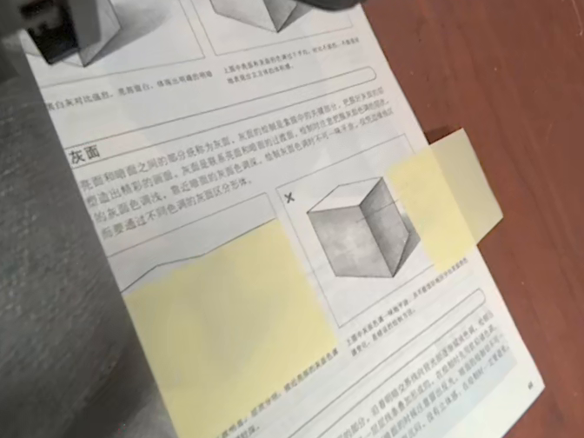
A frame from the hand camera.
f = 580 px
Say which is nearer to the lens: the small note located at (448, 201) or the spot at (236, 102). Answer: The spot at (236, 102), by the look of it.
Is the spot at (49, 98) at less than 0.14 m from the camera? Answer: no
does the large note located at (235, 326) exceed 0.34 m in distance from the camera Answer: no
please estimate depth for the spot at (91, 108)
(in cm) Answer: Maybe 20.5 cm.
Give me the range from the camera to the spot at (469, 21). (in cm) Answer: 33.9 cm, roughly.
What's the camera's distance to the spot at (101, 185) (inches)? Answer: Roughly 7.9 in.
